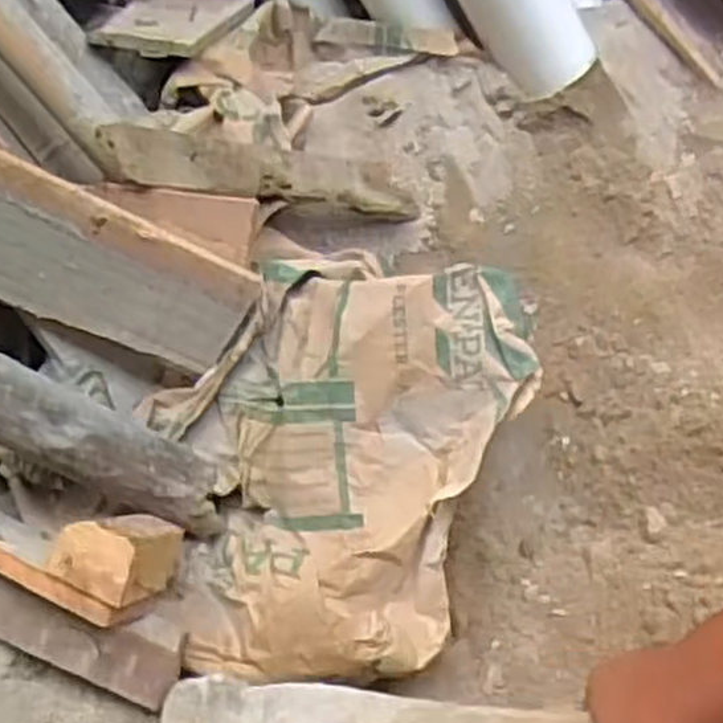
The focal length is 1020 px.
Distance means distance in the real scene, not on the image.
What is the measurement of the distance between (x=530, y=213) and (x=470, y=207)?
0.227ft

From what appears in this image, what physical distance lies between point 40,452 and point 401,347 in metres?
0.288

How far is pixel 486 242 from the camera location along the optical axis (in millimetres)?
1162

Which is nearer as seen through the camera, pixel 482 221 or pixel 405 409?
pixel 405 409

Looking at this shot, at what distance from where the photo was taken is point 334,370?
0.816 metres

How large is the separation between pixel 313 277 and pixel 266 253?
0.467 feet

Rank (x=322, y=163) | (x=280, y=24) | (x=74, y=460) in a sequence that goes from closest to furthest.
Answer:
(x=74, y=460)
(x=322, y=163)
(x=280, y=24)

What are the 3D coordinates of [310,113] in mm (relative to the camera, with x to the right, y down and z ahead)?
(-58, -280, 1138)

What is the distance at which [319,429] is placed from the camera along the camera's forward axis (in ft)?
2.691

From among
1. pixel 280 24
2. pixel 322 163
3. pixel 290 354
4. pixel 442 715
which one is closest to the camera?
pixel 442 715

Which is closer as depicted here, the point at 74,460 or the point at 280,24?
the point at 74,460

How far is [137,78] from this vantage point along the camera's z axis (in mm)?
1094

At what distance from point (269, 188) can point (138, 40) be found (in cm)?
20.0

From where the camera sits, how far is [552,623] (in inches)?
33.04

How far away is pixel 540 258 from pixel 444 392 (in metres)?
0.396

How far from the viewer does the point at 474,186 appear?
119.7cm

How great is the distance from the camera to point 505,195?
119.8 cm

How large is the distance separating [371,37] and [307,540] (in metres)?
0.618

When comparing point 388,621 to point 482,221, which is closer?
point 388,621

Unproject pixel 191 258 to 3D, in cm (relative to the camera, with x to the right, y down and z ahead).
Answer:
(-13.9, -8.4, 82.3)

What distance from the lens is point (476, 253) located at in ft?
3.791

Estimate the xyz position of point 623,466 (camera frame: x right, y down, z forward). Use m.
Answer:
(0.237, 0.095, 0.934)

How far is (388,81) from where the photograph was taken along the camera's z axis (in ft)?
3.787
